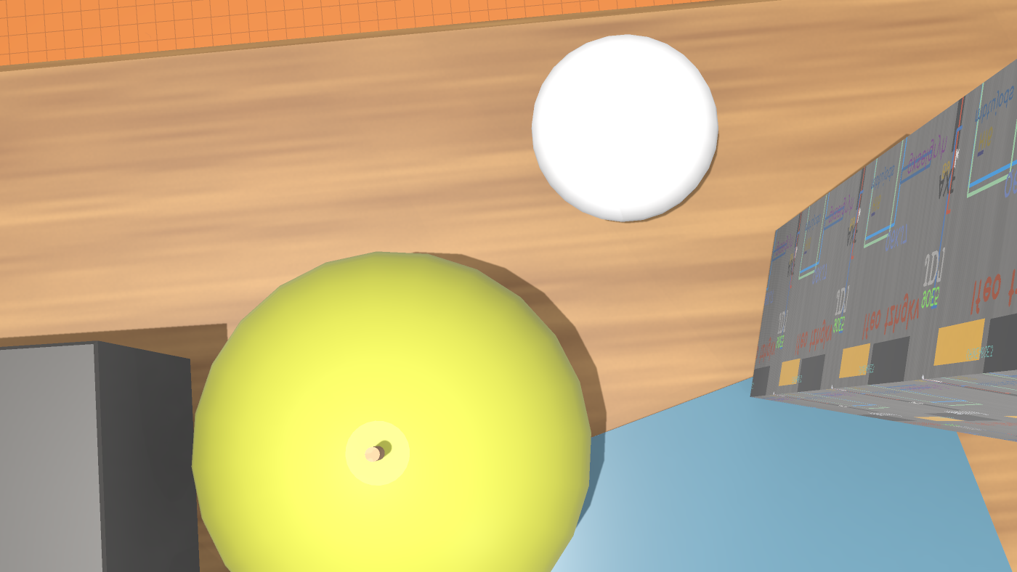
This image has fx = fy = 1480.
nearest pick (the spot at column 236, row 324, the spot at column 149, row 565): the spot at column 149, row 565
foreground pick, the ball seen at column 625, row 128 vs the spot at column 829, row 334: the spot at column 829, row 334
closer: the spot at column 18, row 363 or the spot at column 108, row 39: the spot at column 18, row 363
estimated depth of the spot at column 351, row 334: 264 mm
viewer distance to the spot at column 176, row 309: 333 mm
